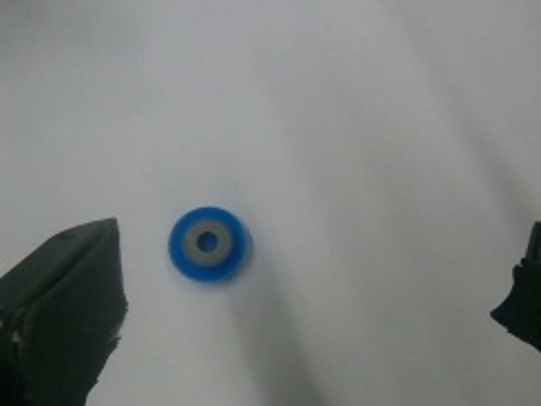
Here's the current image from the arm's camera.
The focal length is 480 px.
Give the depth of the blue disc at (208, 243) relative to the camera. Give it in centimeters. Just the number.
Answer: 18
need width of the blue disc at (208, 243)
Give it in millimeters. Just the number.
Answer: 30
